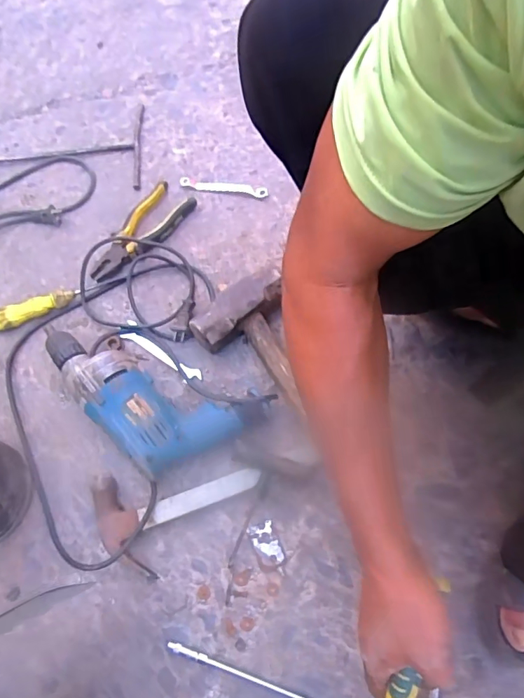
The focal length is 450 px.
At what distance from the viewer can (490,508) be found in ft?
1.74

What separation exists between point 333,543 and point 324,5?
0.50 meters

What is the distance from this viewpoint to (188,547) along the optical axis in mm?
533

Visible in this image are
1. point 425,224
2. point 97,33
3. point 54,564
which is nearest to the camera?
point 425,224

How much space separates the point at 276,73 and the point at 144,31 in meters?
0.80

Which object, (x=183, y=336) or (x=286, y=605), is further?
(x=183, y=336)

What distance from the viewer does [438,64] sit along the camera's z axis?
209 mm

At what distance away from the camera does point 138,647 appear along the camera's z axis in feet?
1.59

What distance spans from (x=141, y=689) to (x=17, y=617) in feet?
0.55

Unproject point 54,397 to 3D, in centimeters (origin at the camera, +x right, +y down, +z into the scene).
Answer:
(-28.0, 7.6, 62.8)

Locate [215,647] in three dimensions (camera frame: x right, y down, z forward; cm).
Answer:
(-5.1, 34.6, 48.1)

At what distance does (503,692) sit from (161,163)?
0.87m

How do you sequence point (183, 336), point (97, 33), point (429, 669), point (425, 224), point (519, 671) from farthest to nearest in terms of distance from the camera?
point (97, 33) → point (183, 336) → point (519, 671) → point (429, 669) → point (425, 224)

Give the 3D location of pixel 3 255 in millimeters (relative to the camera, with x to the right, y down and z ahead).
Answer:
(-397, -132, 741)

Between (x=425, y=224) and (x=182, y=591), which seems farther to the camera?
(x=182, y=591)

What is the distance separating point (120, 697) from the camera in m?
0.46

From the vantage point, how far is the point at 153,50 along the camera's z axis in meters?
0.93

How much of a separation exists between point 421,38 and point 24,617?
0.63m

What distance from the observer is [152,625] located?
1.622ft

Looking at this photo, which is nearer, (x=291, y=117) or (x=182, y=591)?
(x=291, y=117)

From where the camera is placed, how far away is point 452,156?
230 mm

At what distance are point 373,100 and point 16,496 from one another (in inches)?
21.72

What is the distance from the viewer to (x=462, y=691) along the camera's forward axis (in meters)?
0.45
